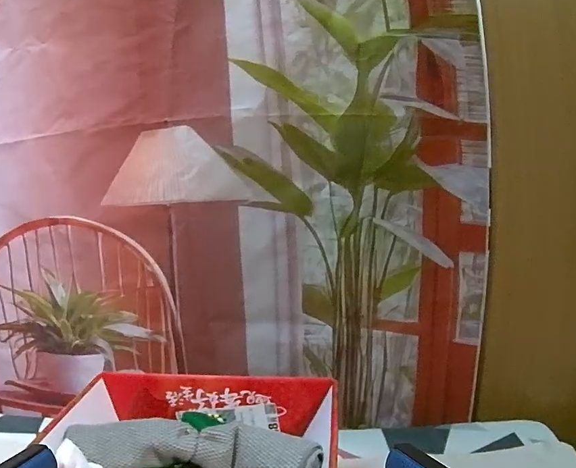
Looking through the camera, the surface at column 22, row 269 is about eighty-two centimetres away.
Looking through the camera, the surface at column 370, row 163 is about seventy-six centimetres away.
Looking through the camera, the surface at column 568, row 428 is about seventy-one centimetres away.
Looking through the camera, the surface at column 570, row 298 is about seventy centimetres away.
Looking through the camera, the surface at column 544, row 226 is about seventy-one centimetres away.
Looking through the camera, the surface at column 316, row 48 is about seventy-three centimetres away.
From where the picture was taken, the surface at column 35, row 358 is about eighty-five centimetres away.
